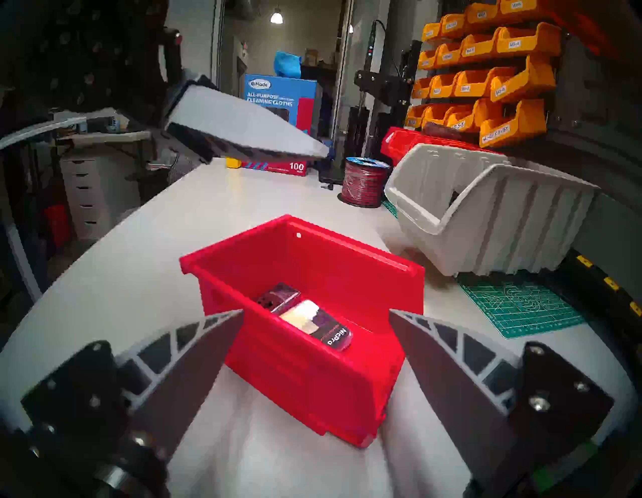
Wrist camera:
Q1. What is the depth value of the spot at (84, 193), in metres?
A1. Close to 1.50 m.

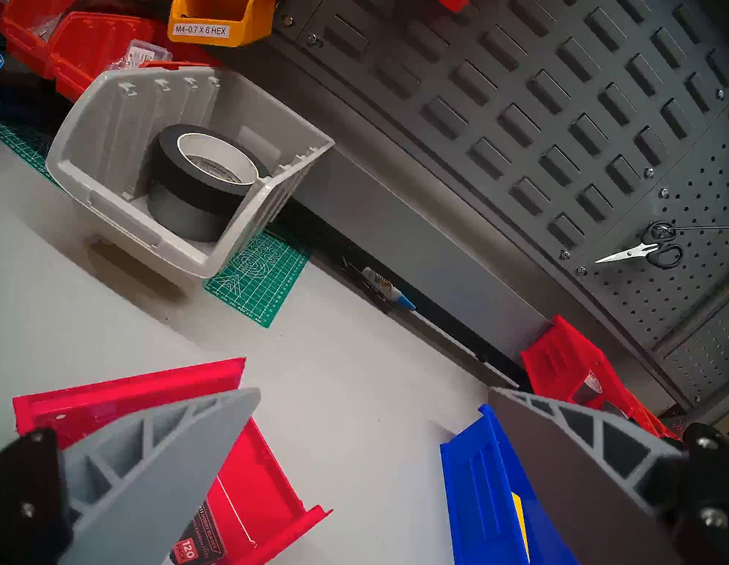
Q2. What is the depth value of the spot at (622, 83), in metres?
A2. Close to 0.36 m.

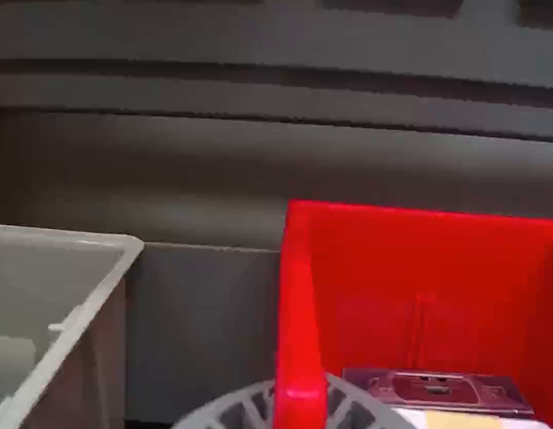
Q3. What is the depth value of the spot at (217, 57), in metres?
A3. Close to 0.20 m.

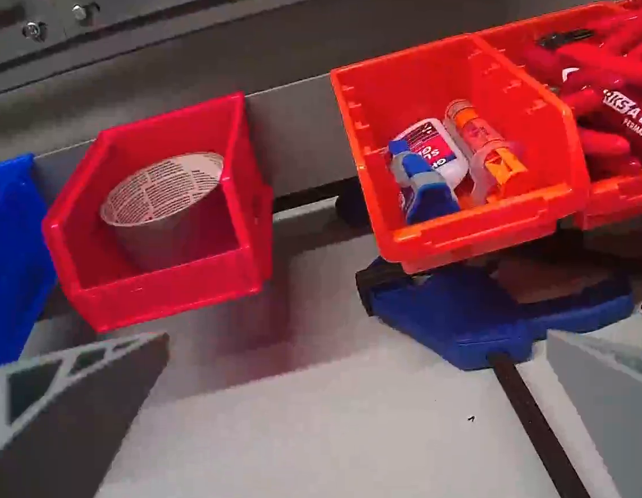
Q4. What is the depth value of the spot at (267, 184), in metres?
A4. Close to 0.41 m.

